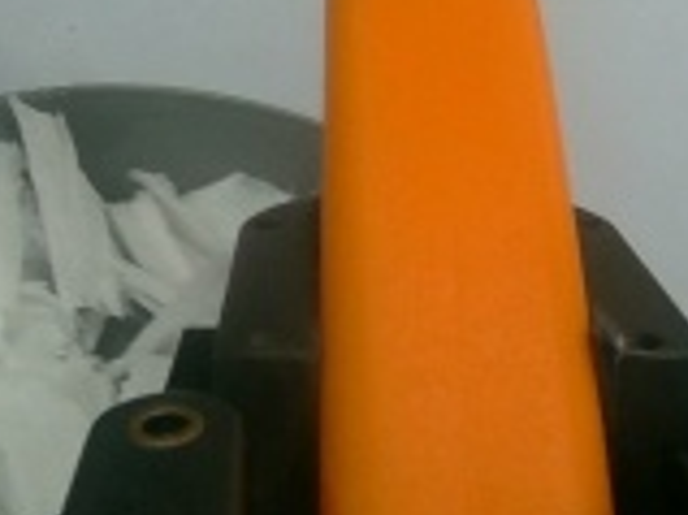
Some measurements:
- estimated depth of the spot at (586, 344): 81 millimetres
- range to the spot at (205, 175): 217 millimetres
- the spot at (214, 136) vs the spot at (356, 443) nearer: The spot at (356, 443)
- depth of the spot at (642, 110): 259 millimetres
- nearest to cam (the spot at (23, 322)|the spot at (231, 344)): The spot at (231, 344)
